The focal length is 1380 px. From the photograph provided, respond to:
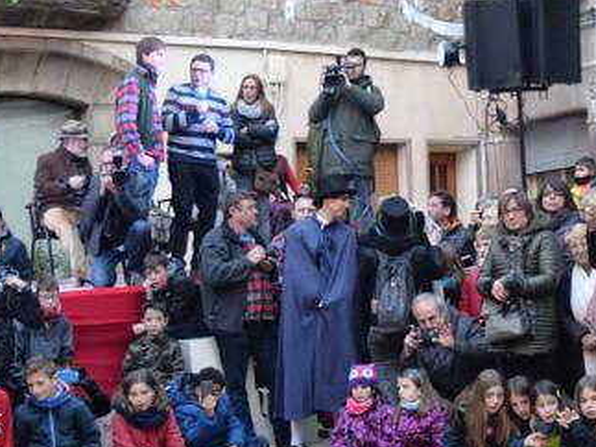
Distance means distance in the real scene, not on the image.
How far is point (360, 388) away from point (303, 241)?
1420mm

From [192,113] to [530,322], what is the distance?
4.31 meters

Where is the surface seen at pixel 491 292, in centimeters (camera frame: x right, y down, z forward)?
(125, 45, 883)

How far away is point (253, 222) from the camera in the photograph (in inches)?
418

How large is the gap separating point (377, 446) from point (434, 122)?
43.4 feet

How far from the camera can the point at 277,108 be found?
19.9 m

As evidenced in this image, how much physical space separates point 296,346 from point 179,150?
8.68 ft

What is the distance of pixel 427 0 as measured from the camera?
21.9 m

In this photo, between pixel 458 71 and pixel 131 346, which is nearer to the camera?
pixel 131 346

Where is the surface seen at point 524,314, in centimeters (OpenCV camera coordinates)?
(146, 59, 876)

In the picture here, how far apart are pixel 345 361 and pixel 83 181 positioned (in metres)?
3.57

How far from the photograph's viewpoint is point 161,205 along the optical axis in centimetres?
1512

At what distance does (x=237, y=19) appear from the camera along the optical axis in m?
19.7

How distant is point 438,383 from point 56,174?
504 centimetres

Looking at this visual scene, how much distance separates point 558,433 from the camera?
26.4 feet

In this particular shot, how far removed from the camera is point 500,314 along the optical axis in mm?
8828

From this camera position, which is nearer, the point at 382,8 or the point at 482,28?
the point at 482,28

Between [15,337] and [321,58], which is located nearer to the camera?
[15,337]

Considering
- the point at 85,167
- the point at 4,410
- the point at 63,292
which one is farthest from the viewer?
the point at 85,167

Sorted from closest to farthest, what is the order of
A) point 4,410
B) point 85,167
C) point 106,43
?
1. point 4,410
2. point 85,167
3. point 106,43

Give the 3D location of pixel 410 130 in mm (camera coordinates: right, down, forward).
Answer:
(1765, -1452, 21557)

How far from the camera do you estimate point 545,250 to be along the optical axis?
8.83 m

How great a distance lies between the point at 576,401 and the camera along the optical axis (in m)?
7.97
